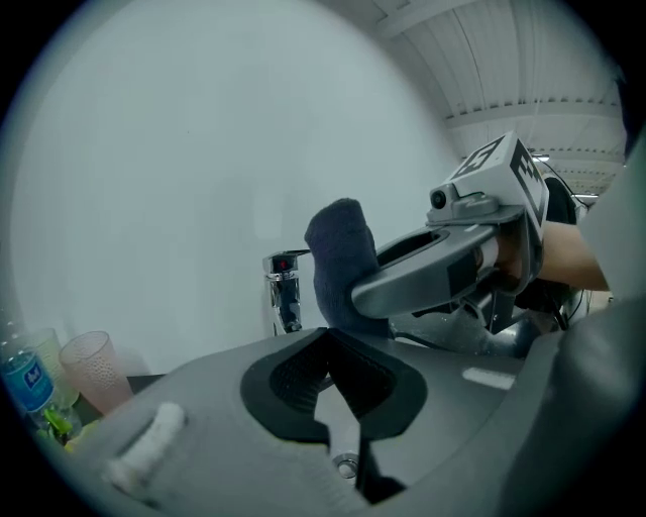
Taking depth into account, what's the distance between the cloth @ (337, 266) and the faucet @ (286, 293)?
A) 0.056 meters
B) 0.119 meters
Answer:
B
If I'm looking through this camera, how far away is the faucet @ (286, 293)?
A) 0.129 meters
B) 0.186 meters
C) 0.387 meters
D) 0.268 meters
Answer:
B
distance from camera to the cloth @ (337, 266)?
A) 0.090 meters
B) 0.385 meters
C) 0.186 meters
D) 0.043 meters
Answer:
A
